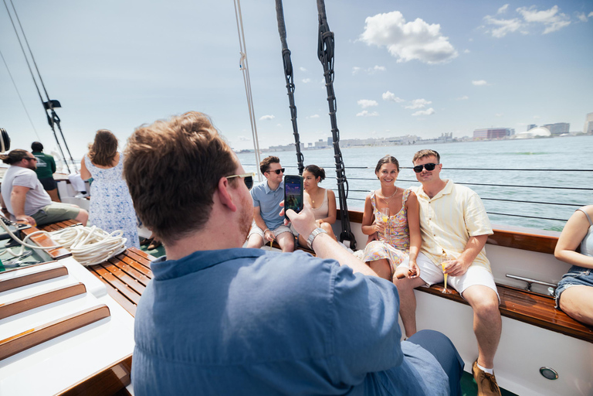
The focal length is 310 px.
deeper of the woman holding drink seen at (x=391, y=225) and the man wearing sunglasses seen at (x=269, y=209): The man wearing sunglasses
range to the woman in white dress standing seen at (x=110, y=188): 9 feet
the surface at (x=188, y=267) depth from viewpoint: 3 feet
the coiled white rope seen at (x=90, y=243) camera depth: 8 feet
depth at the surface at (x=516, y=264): 7 feet
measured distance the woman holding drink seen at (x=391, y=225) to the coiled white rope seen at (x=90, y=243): 8 feet
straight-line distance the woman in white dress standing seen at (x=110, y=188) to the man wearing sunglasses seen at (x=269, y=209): 5 feet
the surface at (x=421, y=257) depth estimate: 7 feet
